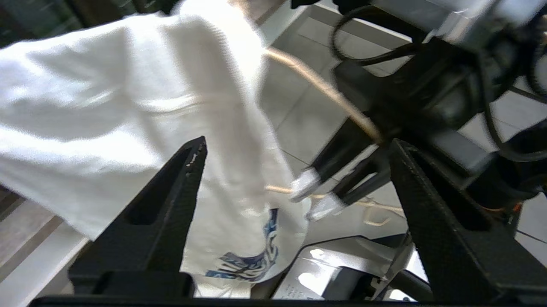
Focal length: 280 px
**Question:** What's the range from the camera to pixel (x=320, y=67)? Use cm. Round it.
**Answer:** roughly 125 centimeters

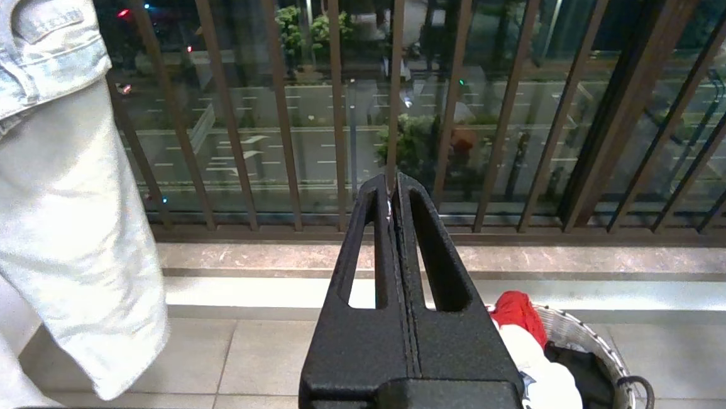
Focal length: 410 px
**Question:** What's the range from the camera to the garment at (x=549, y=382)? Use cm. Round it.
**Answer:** roughly 80 centimeters

